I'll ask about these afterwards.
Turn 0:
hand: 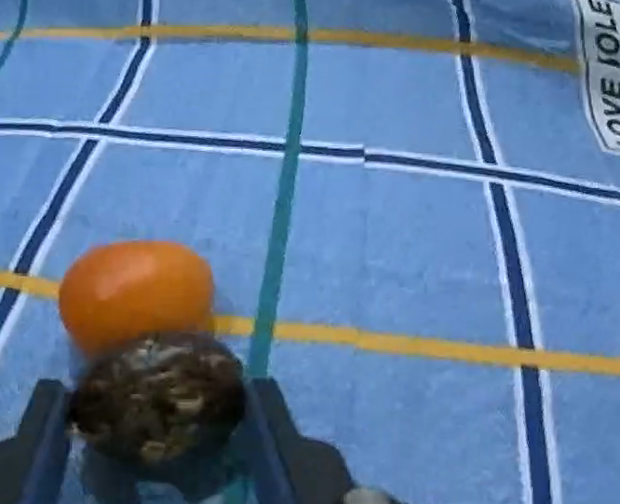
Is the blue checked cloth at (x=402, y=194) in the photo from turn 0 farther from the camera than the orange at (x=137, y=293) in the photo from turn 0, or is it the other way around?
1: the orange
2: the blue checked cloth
2

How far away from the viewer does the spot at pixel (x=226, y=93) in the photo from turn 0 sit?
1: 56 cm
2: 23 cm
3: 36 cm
2

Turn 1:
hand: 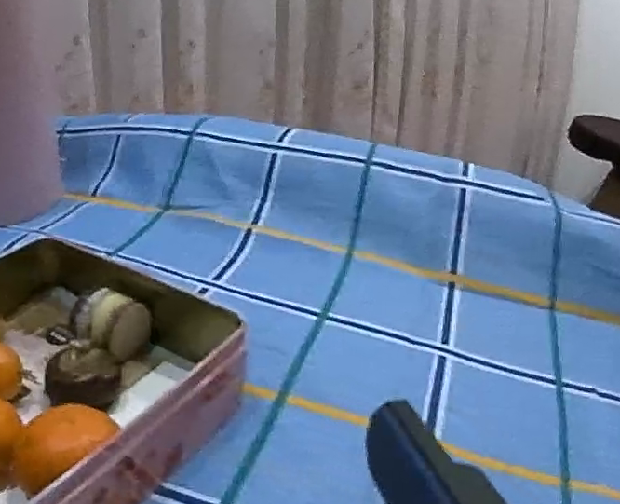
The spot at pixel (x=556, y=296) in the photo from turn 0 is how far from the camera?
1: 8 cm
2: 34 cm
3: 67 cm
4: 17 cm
4

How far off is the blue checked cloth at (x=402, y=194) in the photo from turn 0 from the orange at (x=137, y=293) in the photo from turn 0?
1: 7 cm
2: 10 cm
2

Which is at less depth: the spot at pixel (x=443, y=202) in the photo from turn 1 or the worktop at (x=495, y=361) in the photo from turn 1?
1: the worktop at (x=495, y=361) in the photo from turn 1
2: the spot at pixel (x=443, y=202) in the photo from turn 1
1

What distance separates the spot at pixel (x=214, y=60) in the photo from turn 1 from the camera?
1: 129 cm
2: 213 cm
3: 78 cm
1

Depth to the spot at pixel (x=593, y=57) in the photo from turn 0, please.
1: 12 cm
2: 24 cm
2

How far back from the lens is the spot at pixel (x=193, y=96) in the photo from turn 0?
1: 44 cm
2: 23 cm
2

